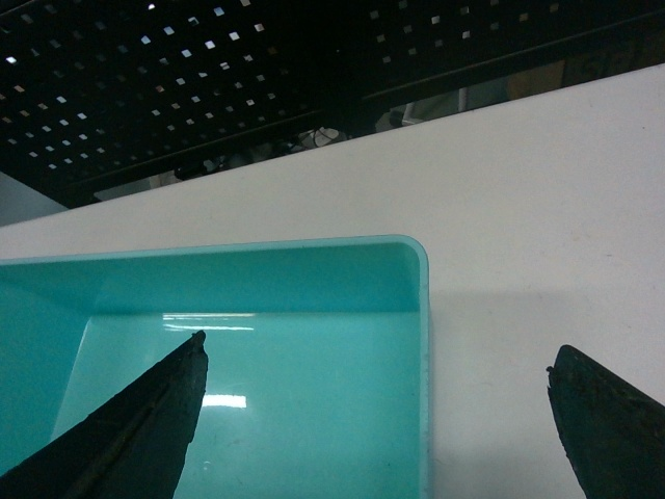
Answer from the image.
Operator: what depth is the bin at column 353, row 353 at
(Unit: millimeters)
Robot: roughly 279 millimeters
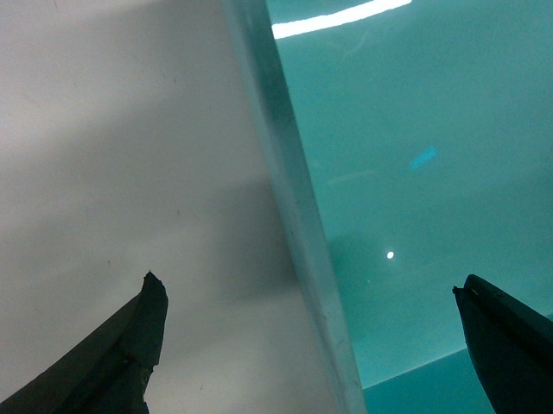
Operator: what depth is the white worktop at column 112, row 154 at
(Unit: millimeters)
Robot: roughly 137 millimeters
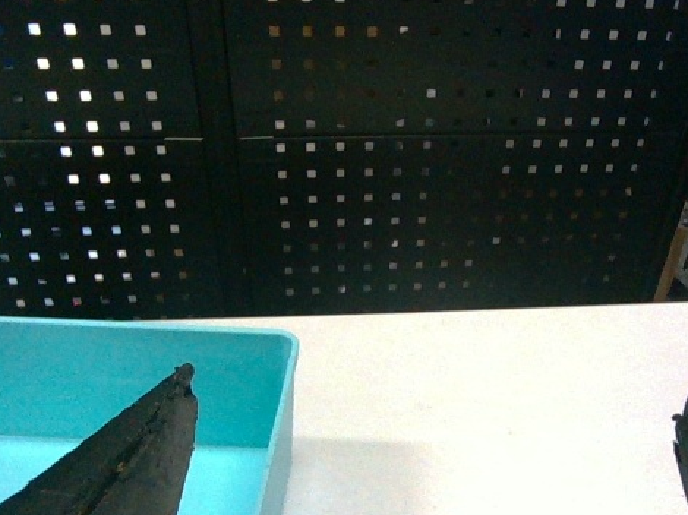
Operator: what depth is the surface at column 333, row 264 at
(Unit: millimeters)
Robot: roughly 833 millimeters
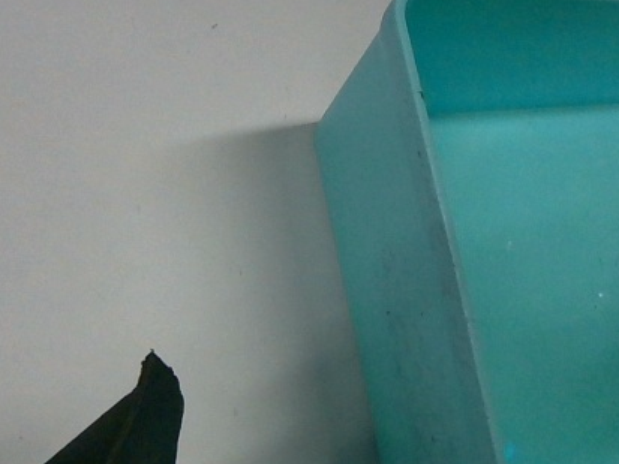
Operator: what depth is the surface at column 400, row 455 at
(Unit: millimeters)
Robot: roughly 232 millimeters
